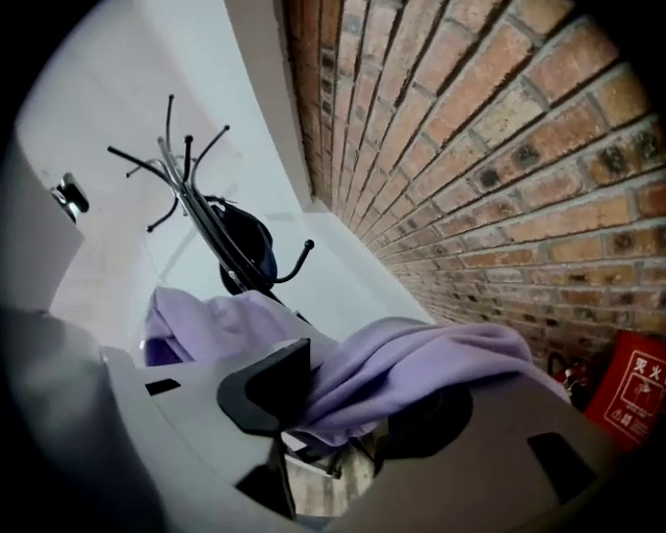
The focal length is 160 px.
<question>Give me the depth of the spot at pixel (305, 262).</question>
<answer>About 42.9 inches.</answer>
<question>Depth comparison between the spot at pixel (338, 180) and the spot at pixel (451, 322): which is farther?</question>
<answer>The spot at pixel (451, 322).</answer>
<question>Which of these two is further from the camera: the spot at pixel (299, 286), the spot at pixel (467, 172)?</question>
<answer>the spot at pixel (299, 286)</answer>
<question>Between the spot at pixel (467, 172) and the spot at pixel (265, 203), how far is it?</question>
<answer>49.2 inches or so.</answer>
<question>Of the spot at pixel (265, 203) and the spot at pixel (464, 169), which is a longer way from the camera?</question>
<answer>The spot at pixel (265, 203) is further away.</answer>
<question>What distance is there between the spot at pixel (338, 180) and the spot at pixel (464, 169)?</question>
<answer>I get 20.5 inches.</answer>
